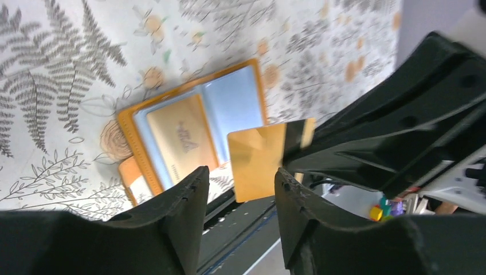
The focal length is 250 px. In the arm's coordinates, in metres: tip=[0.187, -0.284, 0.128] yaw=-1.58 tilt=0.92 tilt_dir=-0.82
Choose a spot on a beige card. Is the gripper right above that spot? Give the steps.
Beige card: pixel (177, 122)
Spot straight below the gripper: (162, 137)
Offset right in the image ≈ 0.015 m
Offset up in the image ≈ 0.011 m
Image right, in the arm's axes = (cos(yaw), sin(yaw)) = (cos(-1.58), sin(-1.58)) = (-0.009, -1.000)
Image up, in the arm's axes = (-sin(yaw), cos(yaw)) = (1.000, -0.009)
Move = offset right × image right + offset up × image up = 0.015 × (-0.009, -1.000) + 0.011 × (1.000, -0.009) = (0.011, -0.015) m
New position = tip + move = (0.187, -0.284) + (0.011, -0.015) = (0.198, -0.299) m
Distance to move = √(0.011² + (-0.015)²) = 0.019 m
Lined up (within 0.02 m)? 0.019 < 0.02, so yes
